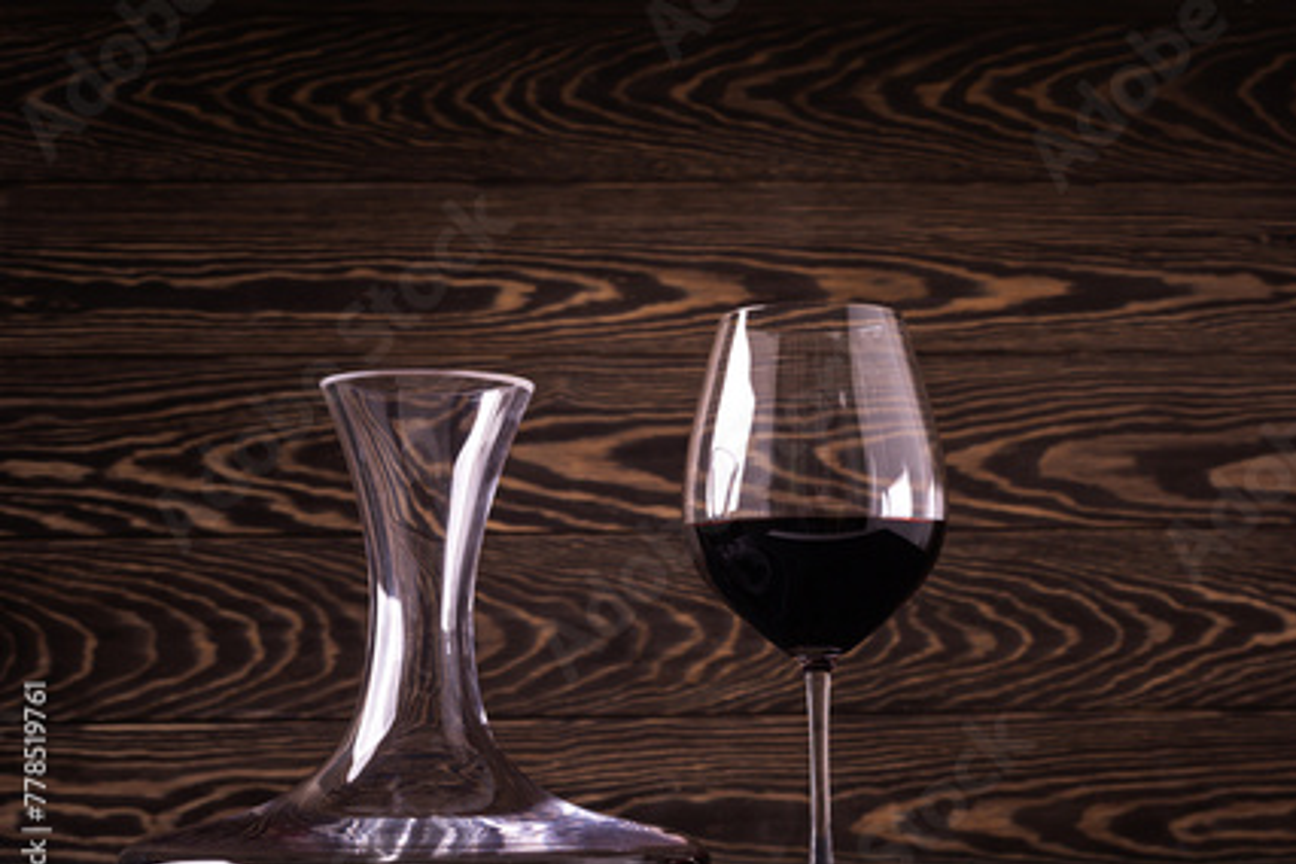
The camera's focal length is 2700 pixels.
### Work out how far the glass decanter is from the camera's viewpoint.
Its depth is about 1.0 m.

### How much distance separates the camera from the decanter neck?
Approximately 1.0 m.

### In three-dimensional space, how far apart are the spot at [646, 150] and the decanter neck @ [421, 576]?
That's roughly 0.5 m.

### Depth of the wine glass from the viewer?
The depth is 1.0 m.

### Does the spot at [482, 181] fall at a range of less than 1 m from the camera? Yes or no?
no

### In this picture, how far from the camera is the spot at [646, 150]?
1.5 m or so.

